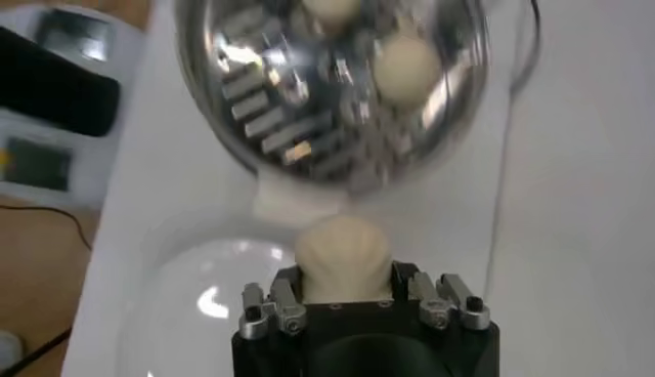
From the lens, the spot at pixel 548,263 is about 571 mm away.
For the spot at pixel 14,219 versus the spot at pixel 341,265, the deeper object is the spot at pixel 14,219.
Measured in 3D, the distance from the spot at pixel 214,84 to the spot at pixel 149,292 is 292 mm.
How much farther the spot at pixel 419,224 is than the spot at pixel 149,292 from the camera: 93 mm.
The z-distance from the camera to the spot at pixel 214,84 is 346 mm.
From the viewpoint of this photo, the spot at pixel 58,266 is 1065 mm away.
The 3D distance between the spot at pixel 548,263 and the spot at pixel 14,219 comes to 1455 mm.
